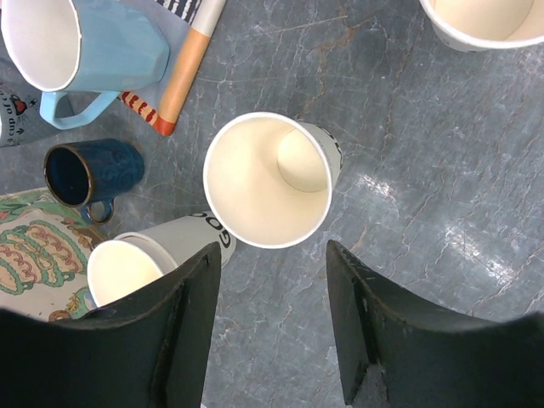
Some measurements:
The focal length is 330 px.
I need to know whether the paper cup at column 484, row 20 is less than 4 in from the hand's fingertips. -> Nope
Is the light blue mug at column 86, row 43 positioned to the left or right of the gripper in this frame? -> Relative to the gripper, the light blue mug at column 86, row 43 is on the left.
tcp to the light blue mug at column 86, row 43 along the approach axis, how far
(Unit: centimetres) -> The forward offset of the light blue mug at column 86, row 43 from the gripper's fingertips along the gripper's pointing direction is 15.8 cm.
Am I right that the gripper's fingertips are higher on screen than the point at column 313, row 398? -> Yep.
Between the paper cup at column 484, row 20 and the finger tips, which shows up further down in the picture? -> The finger tips are further down in the picture.
